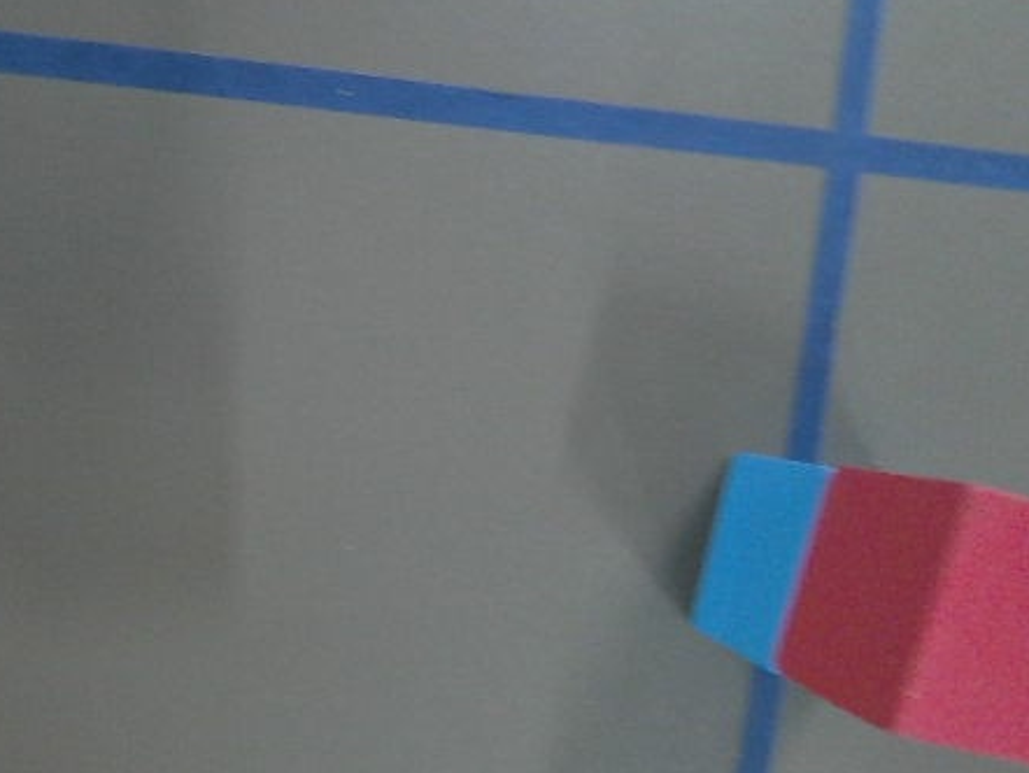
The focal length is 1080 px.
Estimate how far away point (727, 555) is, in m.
0.28
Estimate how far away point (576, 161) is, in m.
0.28
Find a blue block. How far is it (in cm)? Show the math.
Location: (767, 562)
Edge pixels: (731, 647), (782, 459)
Size in pixels = √((782 - 731)² + (647 - 459)²) = 195 px
Real size ≈ 4.9 cm
Distance from the camera = focal length × real size / size in pixels = 1080 × 4.9 / 195 = 27.1 cm
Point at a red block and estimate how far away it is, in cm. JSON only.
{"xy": [983, 629], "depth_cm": 20.8}
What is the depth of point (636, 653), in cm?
29.7
